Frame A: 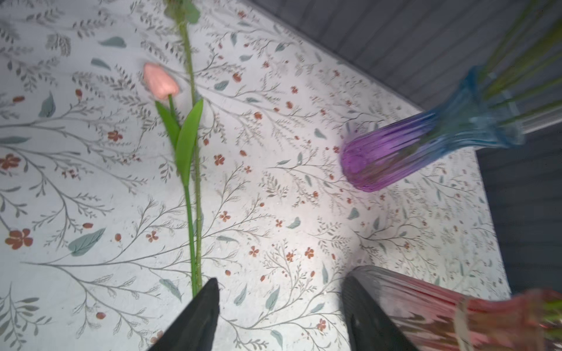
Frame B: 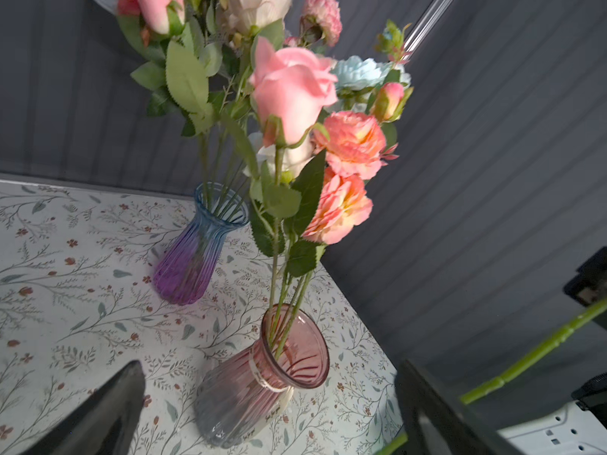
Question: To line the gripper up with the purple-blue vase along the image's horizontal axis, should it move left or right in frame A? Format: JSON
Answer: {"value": "right"}

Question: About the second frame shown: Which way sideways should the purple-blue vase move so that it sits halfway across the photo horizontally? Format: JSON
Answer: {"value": "right"}

